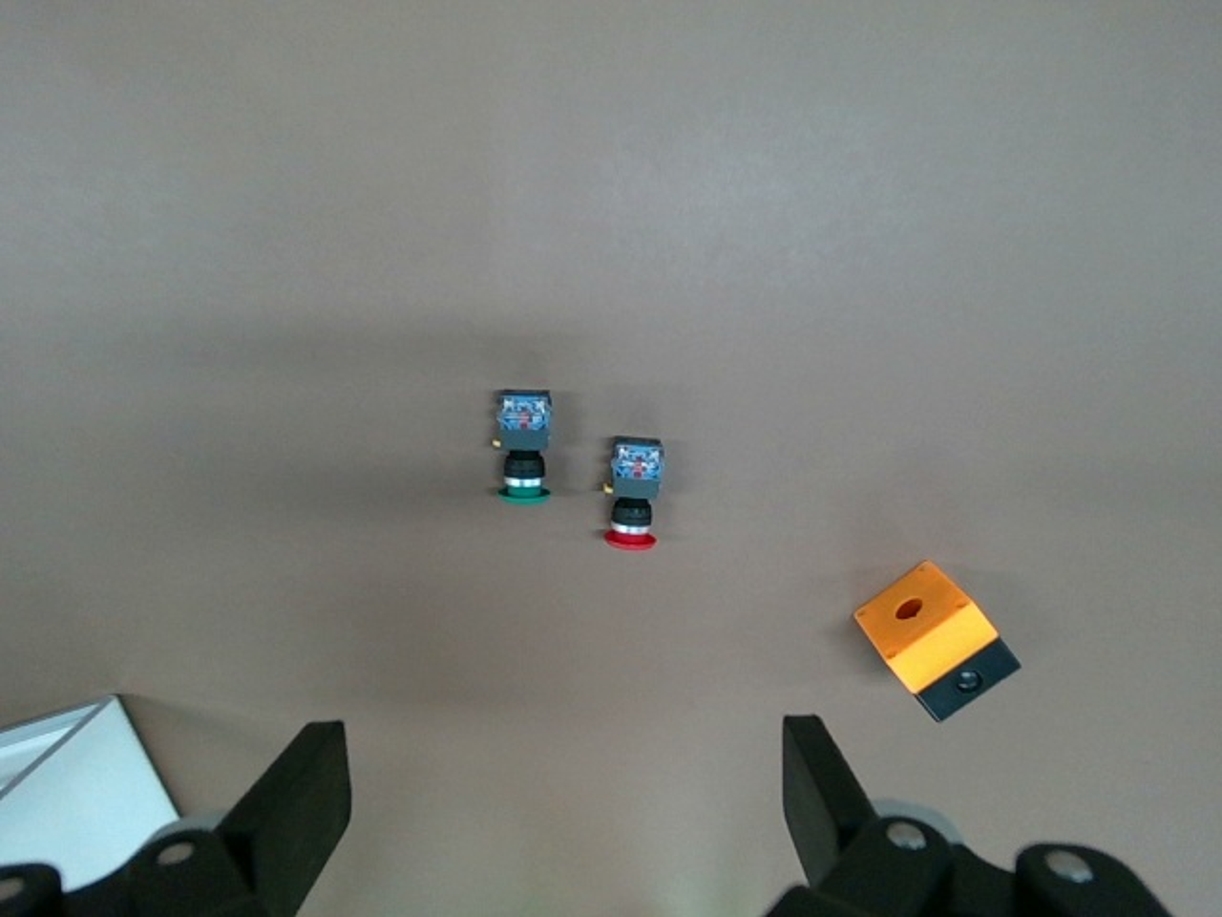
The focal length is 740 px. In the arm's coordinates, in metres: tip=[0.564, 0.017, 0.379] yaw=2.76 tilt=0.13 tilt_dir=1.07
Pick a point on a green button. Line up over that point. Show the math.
Green button: pixel (524, 447)
Where the gripper would land: (602, 415)
Error right in the image ≈ -0.054 m
Error up in the image ≈ -0.018 m
Image right, in the arm's axes = (cos(yaw), sin(yaw)) = (cos(2.76), sin(2.76)) = (-0.928, 0.372)
Image up, in the arm's axes = (-sin(yaw), cos(yaw)) = (-0.372, -0.928)
Move = error right × image right + error up × image up = -0.054 × (-0.928, 0.372) + (-0.018) × (-0.372, -0.928) = (0.057, -0.003) m
New position = tip + move = (0.564, 0.017) + (0.057, -0.003) = (0.621, 0.014) m
Length of the move = √(0.057² + (-0.003)²) = 0.057 m
Lined up to begin with (within 0.02 m)? 0.057 ≥ 0.02, so no
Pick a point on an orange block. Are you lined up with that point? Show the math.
Orange block: pixel (932, 637)
Where the gripper would land: (602, 415)
Error right in the image ≈ 0.224 m
Error up in the image ≈ -0.143 m
Image right, in the arm's axes = (cos(yaw), sin(yaw)) = (cos(2.76), sin(2.76)) = (-0.928, 0.372)
Image up, in the arm's axes = (-sin(yaw), cos(yaw)) = (-0.372, -0.928)
Move = error right × image right + error up × image up = 0.224 × (-0.928, 0.372) + (-0.143) × (-0.372, -0.928) = (-0.155, 0.216) m
New position = tip + move = (0.564, 0.017) + (-0.155, 0.216) = (0.409, 0.233) m
Length of the move = √((-0.155)² + 0.216²) = 0.266 m
Lined up (within 0.02 m)? 0.266 ≥ 0.02, so no
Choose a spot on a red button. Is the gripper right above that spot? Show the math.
Red button: pixel (632, 493)
Where the gripper would land: (602, 415)
Error right in the image ≈ 0.021 m
Error up in the image ≈ -0.052 m
Image right, in the arm's axes = (cos(yaw), sin(yaw)) = (cos(2.76), sin(2.76)) = (-0.928, 0.372)
Image up, in the arm's axes = (-sin(yaw), cos(yaw)) = (-0.372, -0.928)
Move = error right × image right + error up × image up = 0.021 × (-0.928, 0.372) + (-0.052) × (-0.372, -0.928) = (0.000, 0.056) m
New position = tip + move = (0.564, 0.017) + (0.000, 0.056) = (0.564, 0.073) m
Length of the move = √(0.000² + 0.056²) = 0.056 m
Lined up (within 0.02 m)? 0.056 ≥ 0.02, so no
